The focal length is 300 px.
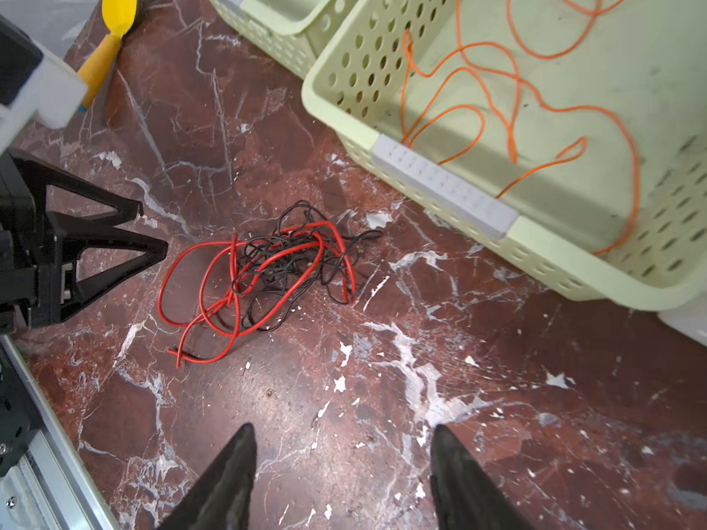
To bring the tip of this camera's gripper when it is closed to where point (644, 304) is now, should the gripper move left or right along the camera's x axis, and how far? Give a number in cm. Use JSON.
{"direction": "right", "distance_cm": 11.6}

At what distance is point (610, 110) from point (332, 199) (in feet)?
0.668

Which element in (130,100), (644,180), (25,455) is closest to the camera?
(644,180)

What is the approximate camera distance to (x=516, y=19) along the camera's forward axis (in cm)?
24.2

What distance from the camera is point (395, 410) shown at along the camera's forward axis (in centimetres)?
21.4

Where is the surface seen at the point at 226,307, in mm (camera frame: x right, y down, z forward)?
(-117, 37, 268)

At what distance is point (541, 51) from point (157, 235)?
37.6 cm

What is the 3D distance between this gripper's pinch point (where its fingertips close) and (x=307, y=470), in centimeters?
16.0

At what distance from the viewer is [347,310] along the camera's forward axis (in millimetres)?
237

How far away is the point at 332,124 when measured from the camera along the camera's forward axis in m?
0.174

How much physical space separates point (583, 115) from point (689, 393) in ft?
0.562

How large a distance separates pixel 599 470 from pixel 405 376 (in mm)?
118

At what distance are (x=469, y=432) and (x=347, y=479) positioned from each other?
0.300 feet

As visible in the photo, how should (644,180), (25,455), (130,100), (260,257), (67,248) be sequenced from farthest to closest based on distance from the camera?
(130,100) → (25,455) → (260,257) → (644,180) → (67,248)

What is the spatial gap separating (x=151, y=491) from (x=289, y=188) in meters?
0.278

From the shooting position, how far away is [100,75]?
14.38 inches

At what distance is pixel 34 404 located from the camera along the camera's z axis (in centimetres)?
30.5

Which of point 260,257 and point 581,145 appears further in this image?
point 260,257

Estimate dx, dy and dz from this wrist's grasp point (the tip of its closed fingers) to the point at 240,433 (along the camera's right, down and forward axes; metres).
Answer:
(-0.028, -0.005, -0.008)

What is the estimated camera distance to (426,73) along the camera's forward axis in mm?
254

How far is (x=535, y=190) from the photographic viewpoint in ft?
0.703

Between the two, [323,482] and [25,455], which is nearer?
[323,482]

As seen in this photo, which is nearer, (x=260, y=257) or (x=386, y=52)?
(x=386, y=52)

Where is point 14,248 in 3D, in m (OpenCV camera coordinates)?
(-0.186, -0.009, 0.155)

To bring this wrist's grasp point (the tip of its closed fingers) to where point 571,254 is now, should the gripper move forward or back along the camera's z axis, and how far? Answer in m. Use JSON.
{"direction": "forward", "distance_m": 0.035}

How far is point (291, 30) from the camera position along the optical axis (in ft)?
0.648

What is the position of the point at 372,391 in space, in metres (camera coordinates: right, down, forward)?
(0.013, 0.087, 0.220)
